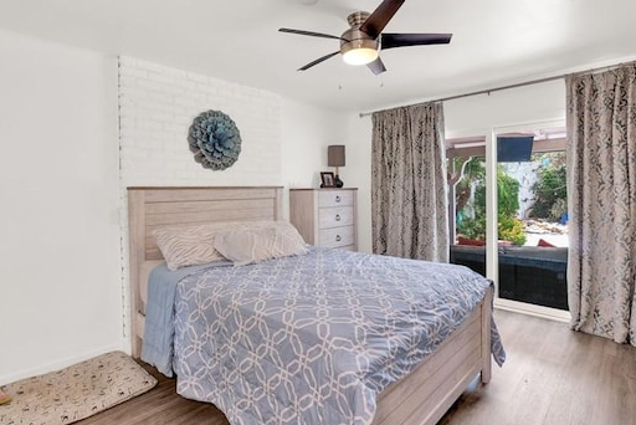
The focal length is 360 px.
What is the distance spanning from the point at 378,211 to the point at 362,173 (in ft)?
2.03

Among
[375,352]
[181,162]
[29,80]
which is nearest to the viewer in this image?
[375,352]

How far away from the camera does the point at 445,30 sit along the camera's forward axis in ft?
7.91

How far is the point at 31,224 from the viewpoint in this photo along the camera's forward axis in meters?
2.48

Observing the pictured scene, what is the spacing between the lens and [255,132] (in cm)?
384

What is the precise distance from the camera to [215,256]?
282 cm

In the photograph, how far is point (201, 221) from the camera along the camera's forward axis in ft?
10.9

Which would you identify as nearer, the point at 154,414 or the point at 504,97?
the point at 154,414

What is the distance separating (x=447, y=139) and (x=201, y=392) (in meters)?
3.61

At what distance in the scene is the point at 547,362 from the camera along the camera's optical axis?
9.16 ft

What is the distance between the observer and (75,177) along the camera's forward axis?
2.66 meters

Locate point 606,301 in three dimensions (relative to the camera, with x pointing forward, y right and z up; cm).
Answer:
(320, 246, -75)

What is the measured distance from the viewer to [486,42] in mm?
2630

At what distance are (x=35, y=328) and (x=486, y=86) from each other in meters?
4.53

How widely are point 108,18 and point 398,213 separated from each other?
3437 millimetres

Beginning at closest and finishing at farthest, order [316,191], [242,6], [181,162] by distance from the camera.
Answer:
[242,6] < [181,162] < [316,191]

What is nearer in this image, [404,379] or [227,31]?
[404,379]

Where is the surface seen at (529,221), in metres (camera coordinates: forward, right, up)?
(3.85, 2.22, -0.09)

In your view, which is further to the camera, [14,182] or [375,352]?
[14,182]

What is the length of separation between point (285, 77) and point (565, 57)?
243 centimetres

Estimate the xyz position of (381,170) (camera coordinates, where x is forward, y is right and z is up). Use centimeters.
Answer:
(455, 81, 54)

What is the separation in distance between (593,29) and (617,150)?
3.63ft

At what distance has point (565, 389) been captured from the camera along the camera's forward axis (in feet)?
7.96
